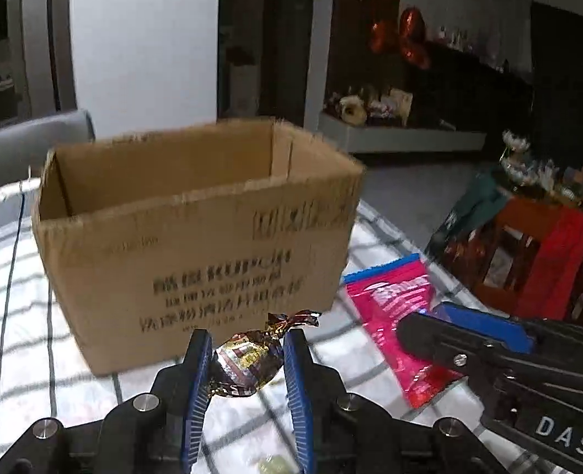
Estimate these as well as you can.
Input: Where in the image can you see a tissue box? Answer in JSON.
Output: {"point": null}
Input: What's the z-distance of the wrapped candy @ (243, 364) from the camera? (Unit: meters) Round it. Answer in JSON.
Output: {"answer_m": 0.1}
